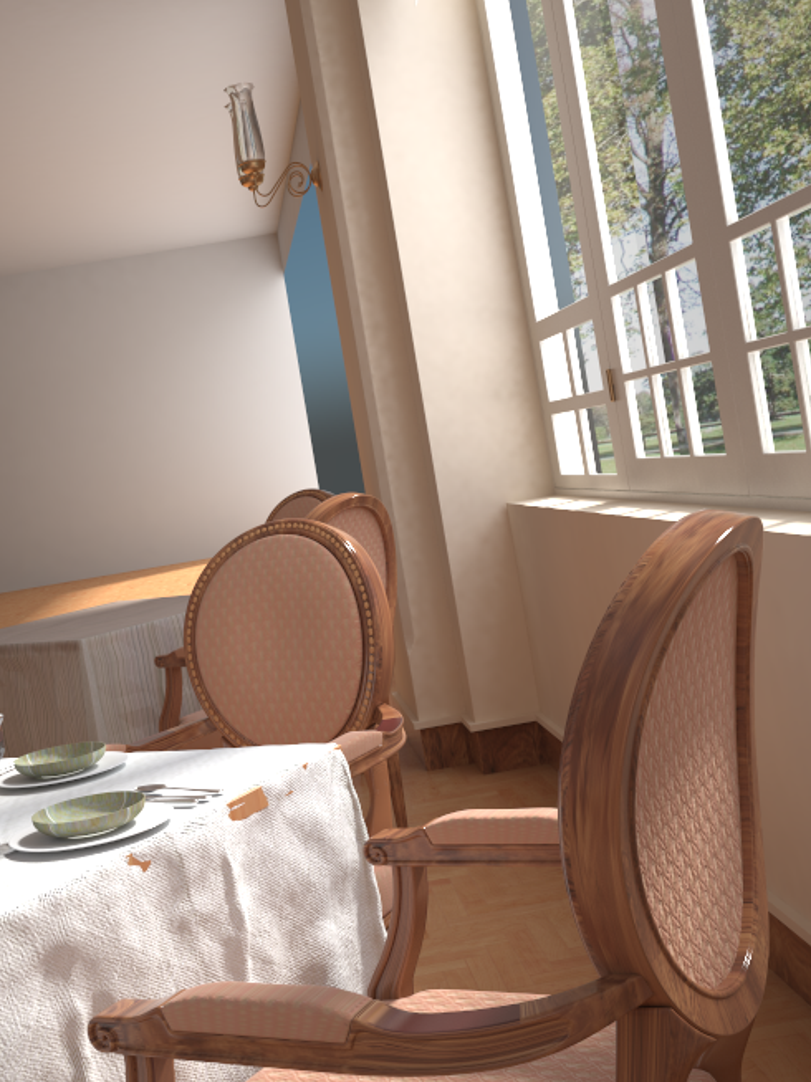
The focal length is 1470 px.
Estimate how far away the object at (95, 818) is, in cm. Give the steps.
Opposite edges: (31, 822), (144, 801)
Real size ≈ 11.8 cm
Size in the image = sqrt((144 - 31)^2 + (822 - 801)^2) = 115 px
Depth = focal length * real size / size in the image = 1470 * 11.8 / 115 = 150.8 cm
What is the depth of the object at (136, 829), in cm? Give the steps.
Opposite edges: (10, 849), (170, 815)
Real size ≈ 16.8 cm
Size in the image = sqrt((170 - 10)^2 + (849 - 815)^2) = 164 px
Depth = focal length * real size / size in the image = 1470 * 16.8 / 164 = 150.6 cm
